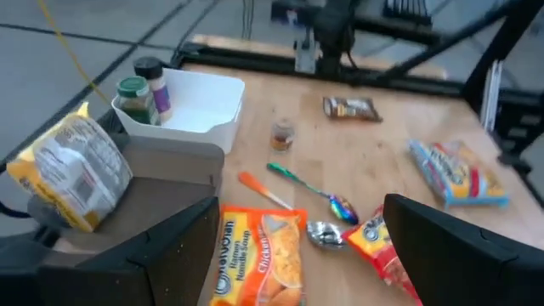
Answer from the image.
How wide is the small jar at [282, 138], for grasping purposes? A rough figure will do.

36 mm

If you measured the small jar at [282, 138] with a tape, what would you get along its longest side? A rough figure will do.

58 mm

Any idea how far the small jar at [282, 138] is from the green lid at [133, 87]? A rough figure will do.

245 mm

